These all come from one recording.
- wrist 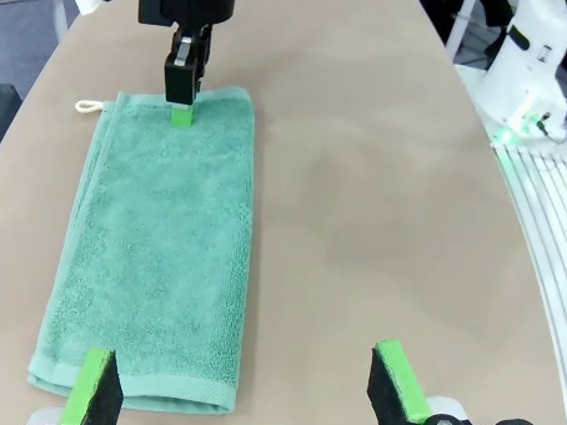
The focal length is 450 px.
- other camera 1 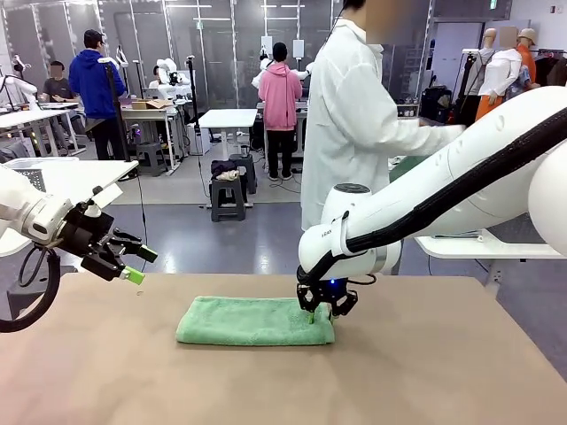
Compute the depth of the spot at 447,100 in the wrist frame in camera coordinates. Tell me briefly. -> 59.5 centimeters or so.
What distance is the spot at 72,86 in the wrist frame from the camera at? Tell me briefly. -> Depth: 52.3 centimeters.
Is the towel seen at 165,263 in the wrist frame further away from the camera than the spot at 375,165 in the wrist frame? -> No.
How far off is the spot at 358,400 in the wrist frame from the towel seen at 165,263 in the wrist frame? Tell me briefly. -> Roughly 19.9 centimeters in a straight line.
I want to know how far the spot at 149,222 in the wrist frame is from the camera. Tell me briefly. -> Roughly 40.4 centimeters.
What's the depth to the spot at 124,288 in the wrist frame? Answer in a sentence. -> It's roughly 36.1 centimeters from the lens.
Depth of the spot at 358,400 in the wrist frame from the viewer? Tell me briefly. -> Estimated at 33.2 centimeters.
